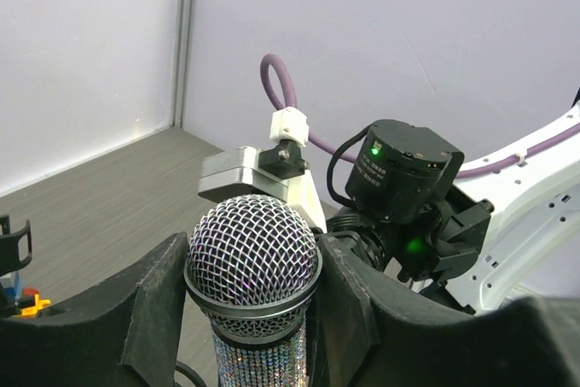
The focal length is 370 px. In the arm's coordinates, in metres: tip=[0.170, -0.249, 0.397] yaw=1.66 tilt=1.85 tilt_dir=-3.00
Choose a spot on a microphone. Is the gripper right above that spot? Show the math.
Microphone: at (253, 266)
Where the gripper would land: (249, 243)
Gap right in the image: about 0.000 m
Gap up in the image: about -0.027 m
Image right, in the arm's axes = (cos(yaw), sin(yaw)) = (cos(1.66), sin(1.66)) = (-0.089, 0.996)
Image up, in the arm's axes = (-sin(yaw), cos(yaw)) = (-0.996, -0.089)
Move = gap right * image right + gap up * image up = 0.000 * (-0.089, 0.996) + (-0.027) * (-0.996, -0.089) = (0.027, 0.002) m
New position = tip + move = (0.170, -0.249) + (0.027, 0.002) = (0.197, -0.247) m
Distance to move = sqrt(0.027^2 + 0.002^2) = 0.027 m
Lined up (within 0.02 m)? 0.027 >= 0.02, so no
